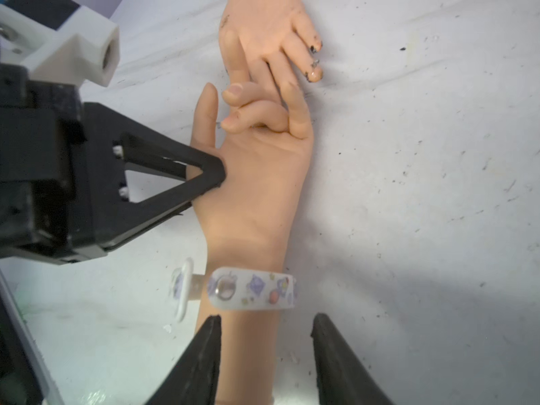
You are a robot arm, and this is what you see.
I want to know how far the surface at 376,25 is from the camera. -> 203 mm
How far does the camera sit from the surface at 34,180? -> 77 mm
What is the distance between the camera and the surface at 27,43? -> 119 mm
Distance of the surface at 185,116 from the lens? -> 254 mm
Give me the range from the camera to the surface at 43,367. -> 210 mm
